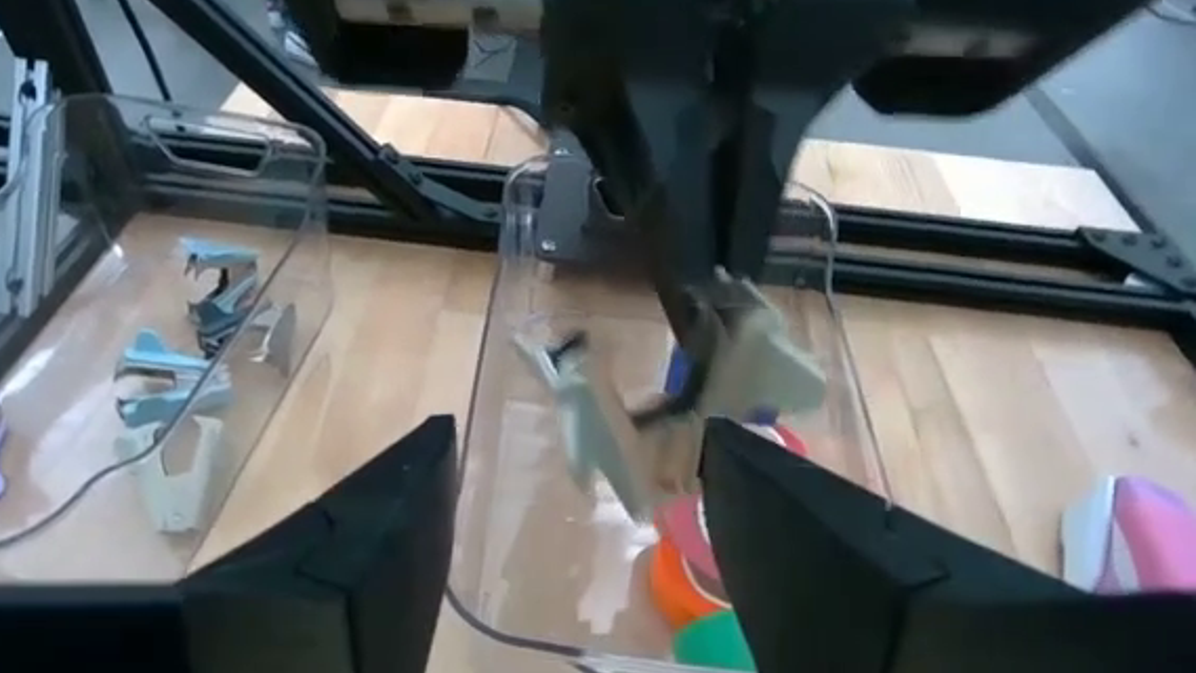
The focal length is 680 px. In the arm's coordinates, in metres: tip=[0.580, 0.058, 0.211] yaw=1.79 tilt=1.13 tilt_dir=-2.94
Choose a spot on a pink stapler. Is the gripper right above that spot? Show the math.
Pink stapler: pixel (1127, 526)
Where the gripper would land: below the picture
Gap right in the picture ≈ 0.265 m
Gap up in the picture ≈ 0.084 m
Picture right, in the arm's axes = (cos(yaw), sin(yaw)) = (cos(1.79), sin(1.79)) = (-0.217, 0.976)
Picture up, in the arm's axes = (-sin(yaw), cos(yaw)) = (-0.976, -0.217)
Move = gap right * picture right + gap up * picture up = 0.265 * (-0.217, 0.976) + 0.084 * (-0.976, -0.217) = (-0.139, 0.240) m
Target = tip + move = (0.580, 0.058) + (-0.139, 0.240) = (0.441, 0.298) m
Length of the move = sqrt((-0.139)^2 + 0.240^2) = 0.277 m
Lined up (within 0.02 m)? 0.277 >= 0.02, so no
